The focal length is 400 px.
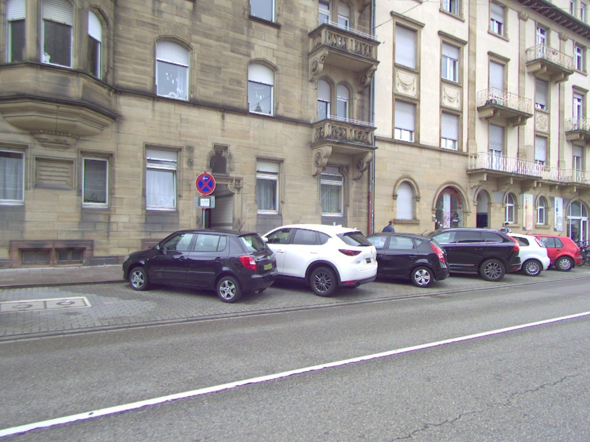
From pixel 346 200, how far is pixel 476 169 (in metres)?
8.75

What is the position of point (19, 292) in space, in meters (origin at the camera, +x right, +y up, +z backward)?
(-5.82, -1.46, -8.22)

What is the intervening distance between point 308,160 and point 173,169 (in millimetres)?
5604

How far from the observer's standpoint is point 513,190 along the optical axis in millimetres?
25525

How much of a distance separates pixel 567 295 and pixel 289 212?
9547 millimetres

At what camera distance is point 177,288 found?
9.42 m

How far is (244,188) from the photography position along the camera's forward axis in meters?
15.3

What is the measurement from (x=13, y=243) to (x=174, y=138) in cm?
578

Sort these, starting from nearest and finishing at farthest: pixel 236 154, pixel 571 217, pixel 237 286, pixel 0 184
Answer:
pixel 237 286, pixel 0 184, pixel 236 154, pixel 571 217

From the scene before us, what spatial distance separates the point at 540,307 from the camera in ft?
27.9

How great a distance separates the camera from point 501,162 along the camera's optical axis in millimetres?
23282

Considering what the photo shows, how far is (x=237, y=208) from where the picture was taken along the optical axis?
49.9ft

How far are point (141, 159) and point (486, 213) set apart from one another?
1976 centimetres

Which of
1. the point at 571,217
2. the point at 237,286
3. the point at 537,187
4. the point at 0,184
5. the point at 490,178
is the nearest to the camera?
the point at 237,286

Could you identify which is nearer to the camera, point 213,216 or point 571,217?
point 213,216

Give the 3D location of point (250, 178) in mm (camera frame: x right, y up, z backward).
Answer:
(-1733, 1565, -15392)

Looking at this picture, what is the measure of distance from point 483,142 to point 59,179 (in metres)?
21.9

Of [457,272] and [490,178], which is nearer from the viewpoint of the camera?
[457,272]

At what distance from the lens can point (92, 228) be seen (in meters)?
12.3

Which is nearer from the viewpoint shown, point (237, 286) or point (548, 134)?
point (237, 286)

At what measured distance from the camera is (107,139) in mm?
12562

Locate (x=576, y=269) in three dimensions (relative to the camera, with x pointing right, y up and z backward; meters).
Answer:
(11.21, -1.88, -16.56)

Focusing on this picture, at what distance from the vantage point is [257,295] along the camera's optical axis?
30.3 feet
